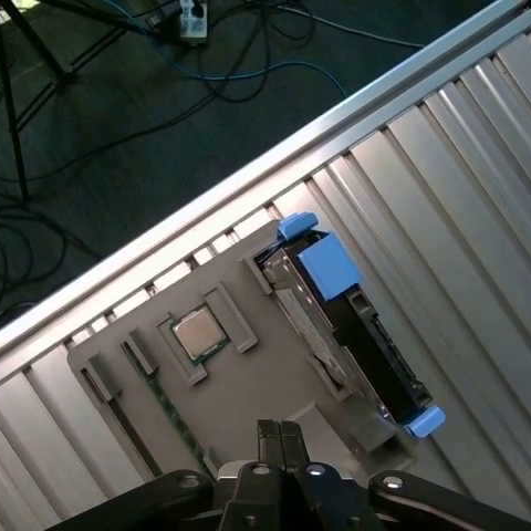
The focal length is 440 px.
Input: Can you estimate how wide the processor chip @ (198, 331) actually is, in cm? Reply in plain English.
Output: The width of the processor chip @ (198, 331) is 3.2 cm.
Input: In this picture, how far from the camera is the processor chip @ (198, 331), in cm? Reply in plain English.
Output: From the viewpoint of this photo, the processor chip @ (198, 331) is 34.3 cm away.
